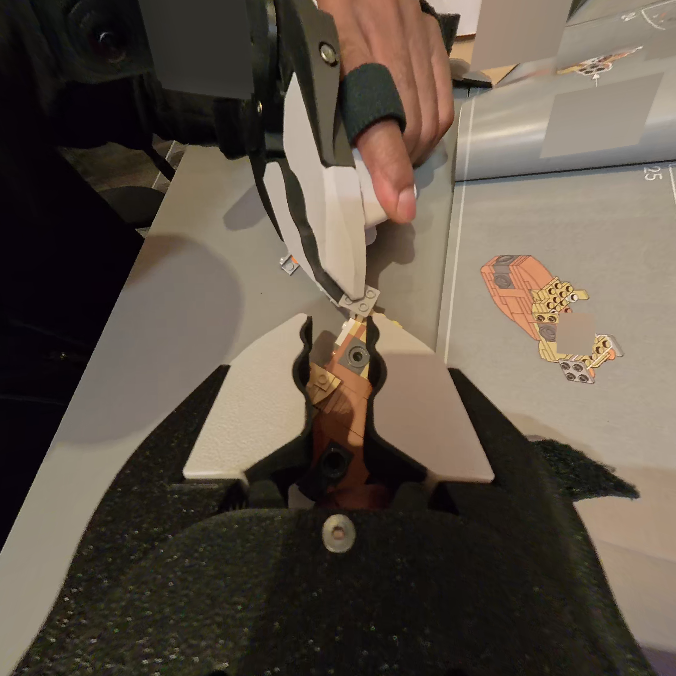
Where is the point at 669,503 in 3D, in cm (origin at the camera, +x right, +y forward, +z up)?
(12.3, 10.5, -6.1)

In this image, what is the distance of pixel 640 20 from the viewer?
0.620 ft

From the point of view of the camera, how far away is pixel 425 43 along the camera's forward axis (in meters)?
0.142

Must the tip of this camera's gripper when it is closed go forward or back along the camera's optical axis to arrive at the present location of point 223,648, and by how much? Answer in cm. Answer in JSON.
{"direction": "back", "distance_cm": 10.6}

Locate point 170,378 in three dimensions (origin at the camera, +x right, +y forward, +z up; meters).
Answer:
(-0.119, 0.201, -0.029)

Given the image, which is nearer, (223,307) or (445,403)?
(445,403)

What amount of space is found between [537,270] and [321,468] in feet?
0.484

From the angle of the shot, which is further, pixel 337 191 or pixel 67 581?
pixel 337 191

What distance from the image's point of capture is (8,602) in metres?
0.172

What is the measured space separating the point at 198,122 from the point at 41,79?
0.124 m

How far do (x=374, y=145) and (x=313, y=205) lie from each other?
3.5 cm

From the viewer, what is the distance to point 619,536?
106 millimetres

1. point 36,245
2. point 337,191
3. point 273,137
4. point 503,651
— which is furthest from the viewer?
point 36,245

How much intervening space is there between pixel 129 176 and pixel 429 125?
8.485 feet

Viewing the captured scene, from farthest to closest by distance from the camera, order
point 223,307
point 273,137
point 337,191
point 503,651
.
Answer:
point 223,307 → point 273,137 → point 337,191 → point 503,651

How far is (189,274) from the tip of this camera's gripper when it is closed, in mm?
160

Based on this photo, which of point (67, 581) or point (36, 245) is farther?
point (36, 245)

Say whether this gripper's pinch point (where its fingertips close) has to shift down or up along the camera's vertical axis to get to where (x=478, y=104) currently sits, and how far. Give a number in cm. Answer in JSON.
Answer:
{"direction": "up", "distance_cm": 12.4}

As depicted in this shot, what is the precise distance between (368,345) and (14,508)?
0.301 m

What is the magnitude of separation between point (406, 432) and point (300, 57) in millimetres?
138

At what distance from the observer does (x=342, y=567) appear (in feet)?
0.150

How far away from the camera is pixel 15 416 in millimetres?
213

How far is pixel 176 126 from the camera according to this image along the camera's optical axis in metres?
0.301

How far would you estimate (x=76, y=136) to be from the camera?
11.82 inches

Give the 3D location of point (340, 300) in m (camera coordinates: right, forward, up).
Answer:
(0.001, 0.140, 0.019)

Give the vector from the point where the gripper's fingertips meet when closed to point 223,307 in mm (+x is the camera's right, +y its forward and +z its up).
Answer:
(-85, 66, 13)

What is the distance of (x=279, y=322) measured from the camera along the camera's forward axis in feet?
0.626
